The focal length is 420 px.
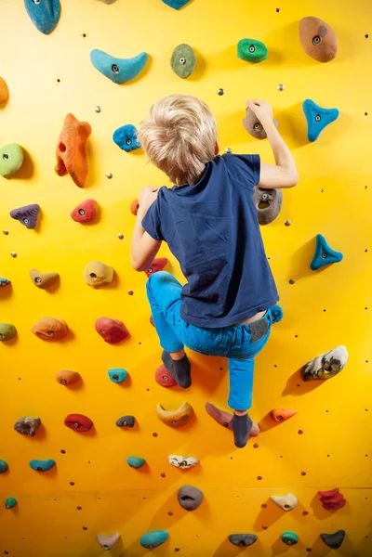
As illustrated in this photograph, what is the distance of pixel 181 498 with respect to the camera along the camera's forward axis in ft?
5.18

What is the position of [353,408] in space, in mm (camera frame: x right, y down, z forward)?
(574, 447, 1436)

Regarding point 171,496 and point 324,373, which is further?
point 171,496

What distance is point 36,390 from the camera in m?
1.54

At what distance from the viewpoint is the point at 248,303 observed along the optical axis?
39.6 inches

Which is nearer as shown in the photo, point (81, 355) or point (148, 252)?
point (148, 252)

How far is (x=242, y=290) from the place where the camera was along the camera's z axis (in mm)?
999

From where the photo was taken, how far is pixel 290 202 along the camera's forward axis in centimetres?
125

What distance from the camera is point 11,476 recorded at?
1670 mm

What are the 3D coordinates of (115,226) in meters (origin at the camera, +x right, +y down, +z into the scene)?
(-0.22, -0.16, 1.32)

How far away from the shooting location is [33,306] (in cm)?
144

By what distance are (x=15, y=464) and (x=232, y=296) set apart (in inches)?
47.9

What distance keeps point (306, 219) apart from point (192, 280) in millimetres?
457

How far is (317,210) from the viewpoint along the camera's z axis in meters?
1.25

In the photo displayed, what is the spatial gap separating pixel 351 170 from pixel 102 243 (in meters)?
0.78

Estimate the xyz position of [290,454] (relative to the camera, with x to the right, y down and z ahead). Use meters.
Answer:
(0.38, 0.63, 1.50)

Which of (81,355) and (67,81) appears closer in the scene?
(67,81)

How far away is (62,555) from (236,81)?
6.38ft

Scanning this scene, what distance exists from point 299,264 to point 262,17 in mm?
699

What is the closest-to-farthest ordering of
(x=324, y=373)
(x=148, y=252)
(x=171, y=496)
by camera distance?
(x=148, y=252)
(x=324, y=373)
(x=171, y=496)

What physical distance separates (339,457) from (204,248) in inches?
39.8

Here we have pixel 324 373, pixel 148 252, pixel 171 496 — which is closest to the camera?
pixel 148 252

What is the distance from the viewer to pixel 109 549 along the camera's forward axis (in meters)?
1.70
